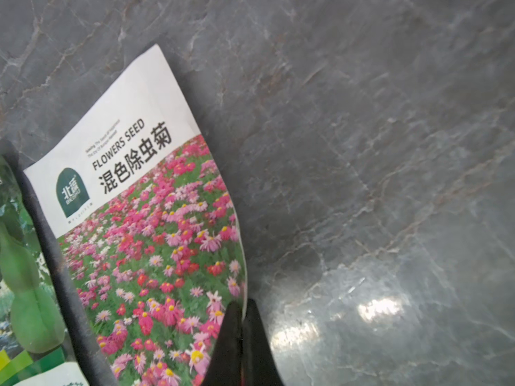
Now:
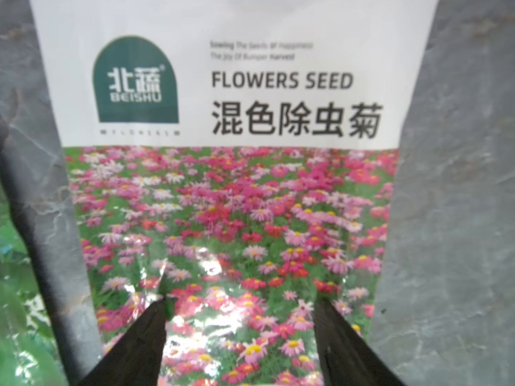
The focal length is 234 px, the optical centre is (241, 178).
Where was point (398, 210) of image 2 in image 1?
[237, 132]
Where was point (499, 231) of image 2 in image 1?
[334, 122]
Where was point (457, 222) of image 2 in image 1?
[290, 126]
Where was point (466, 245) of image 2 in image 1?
[310, 144]
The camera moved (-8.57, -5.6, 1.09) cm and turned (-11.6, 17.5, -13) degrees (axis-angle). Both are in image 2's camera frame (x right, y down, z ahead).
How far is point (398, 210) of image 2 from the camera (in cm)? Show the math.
Same point in image 1: (237, 132)
Lens distortion: small
With the camera's turn undone = (237, 132) rotated by (11.6, -17.5, 13) degrees = (178, 68)
Disparity in x = 178 - 398 = -220 px
Pixels from centre = 178 - 241 = -63 px
Depth = (focal length × move right - pixels from centre × move ahead) / disparity = (234 × (-8.57) - (-63) × 1.09) / (-220) = (-2005.38 - (-68.67)) / (-220) = -1936.71 / (-220) = 8.8 cm
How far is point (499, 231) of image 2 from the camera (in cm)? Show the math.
Same point in image 1: (334, 122)
Lens distortion: small
With the camera's turn undone = (334, 122) rotated by (11.6, -17.5, 13) degrees = (277, 90)
Disparity in x = 277 - 499 = -222 px
Pixels from centre = 277 - 241 = 36 px
Depth = (focal length × move right - pixels from centre × move ahead) / disparity = (234 × (-8.57) - 36 × 1.09) / (-222) = (-2005.38 - 39.24) / (-222) = -2044.62 / (-222) = 9.2 cm
